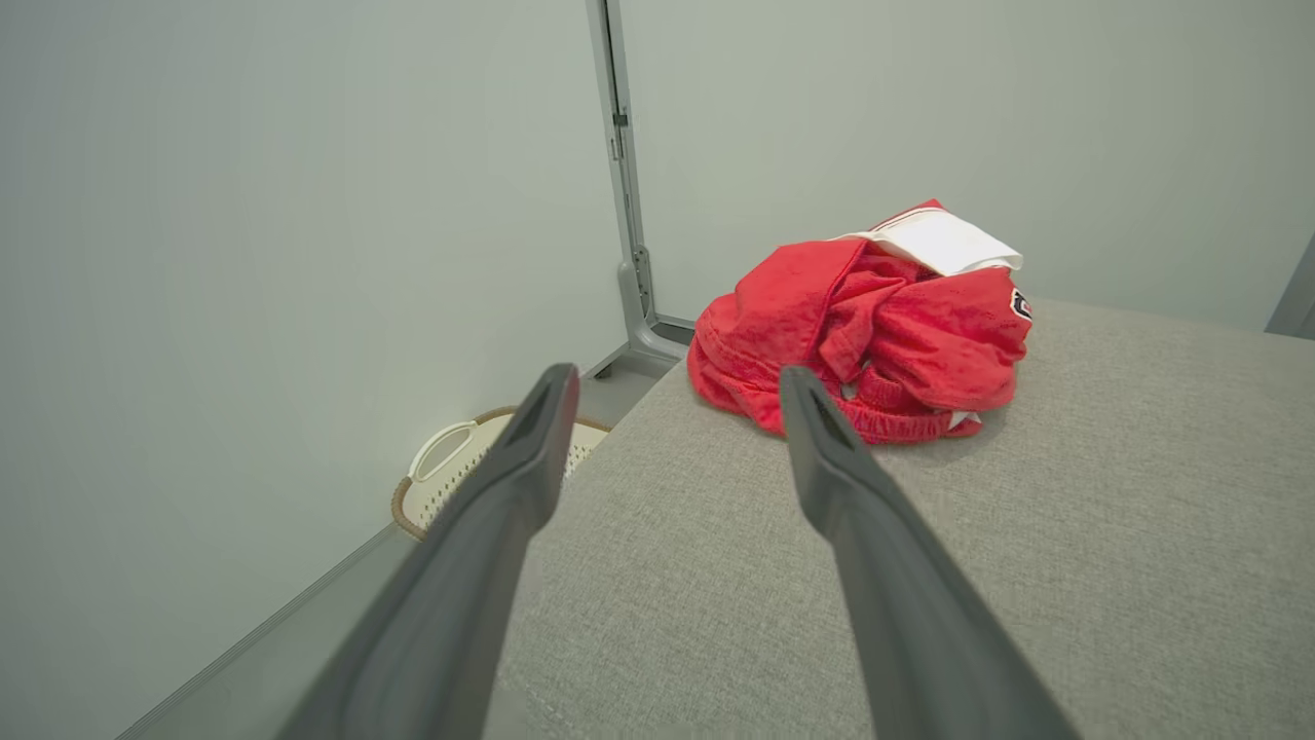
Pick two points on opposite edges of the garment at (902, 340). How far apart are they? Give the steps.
Actual span: about 21.3 cm
Edge pixels: (698, 320), (1024, 352)
Span in the image = sqrt((1024 - 698)^2 + (352 - 320)^2) = 328 px
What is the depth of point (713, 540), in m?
0.269
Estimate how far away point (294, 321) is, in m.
0.510
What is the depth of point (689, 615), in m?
0.240
